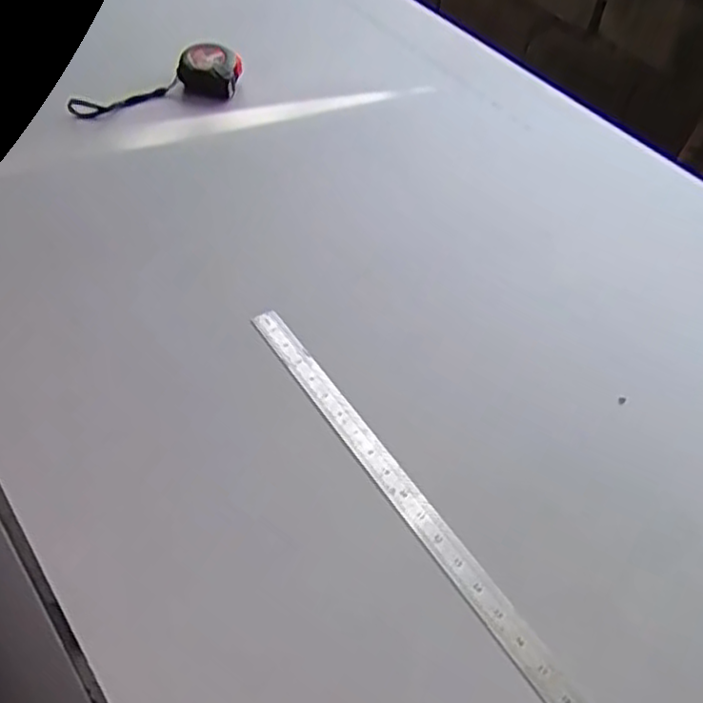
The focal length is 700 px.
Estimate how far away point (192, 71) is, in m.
1.020
